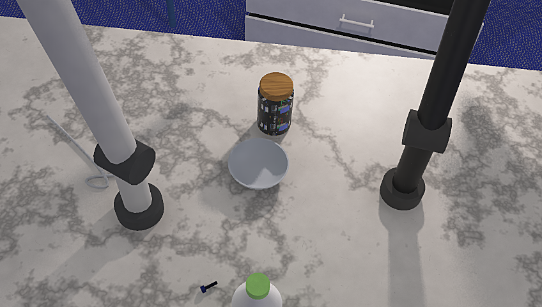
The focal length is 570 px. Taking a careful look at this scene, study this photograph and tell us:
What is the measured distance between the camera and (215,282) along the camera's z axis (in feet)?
2.966

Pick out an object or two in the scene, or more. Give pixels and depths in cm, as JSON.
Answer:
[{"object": "jar", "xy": [275, 103], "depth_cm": 101.2}, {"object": "bowl", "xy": [258, 163], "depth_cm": 104.8}]

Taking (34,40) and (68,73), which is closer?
(68,73)

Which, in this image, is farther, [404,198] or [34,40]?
[34,40]

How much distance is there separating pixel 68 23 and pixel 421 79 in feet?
2.655

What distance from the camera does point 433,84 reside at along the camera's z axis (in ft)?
2.659

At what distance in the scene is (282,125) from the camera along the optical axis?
1.065m

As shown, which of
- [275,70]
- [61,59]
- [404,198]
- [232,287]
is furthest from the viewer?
[275,70]

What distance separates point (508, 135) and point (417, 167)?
1.011 ft

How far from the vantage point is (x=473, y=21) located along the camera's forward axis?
2.418 ft

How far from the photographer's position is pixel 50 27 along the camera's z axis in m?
0.572

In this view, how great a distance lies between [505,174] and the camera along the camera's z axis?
106.0cm

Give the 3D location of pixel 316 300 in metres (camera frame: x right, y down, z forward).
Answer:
(0.073, 0.235, 0.902)

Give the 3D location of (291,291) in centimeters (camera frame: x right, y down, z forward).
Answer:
(3.3, 22.2, 90.9)

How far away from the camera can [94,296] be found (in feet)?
2.926

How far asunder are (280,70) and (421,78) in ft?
0.984

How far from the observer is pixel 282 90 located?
1.006 meters

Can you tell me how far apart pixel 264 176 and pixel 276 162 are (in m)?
0.037
